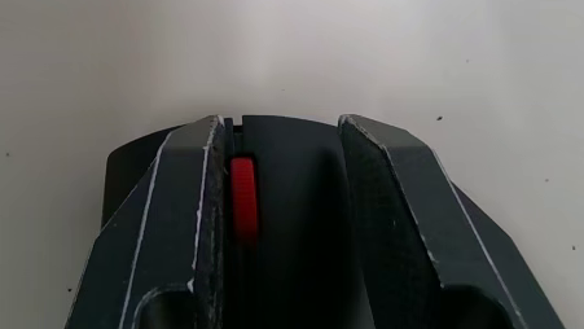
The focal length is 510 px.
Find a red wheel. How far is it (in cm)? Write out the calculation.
Position in the image: (242, 194)
Edge pixels: (242, 156), (246, 242)
Apparent size = √((246 − 242)² + (242 − 156)²) = 86 px
True size ≈ 1.6 cm
Distance from the camera = focal length × true size ÷ apparent size = 510 × 1.6 ÷ 86 = 9.5 cm
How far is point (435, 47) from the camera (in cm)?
12.5
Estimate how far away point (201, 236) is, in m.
0.062
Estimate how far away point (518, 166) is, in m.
0.117
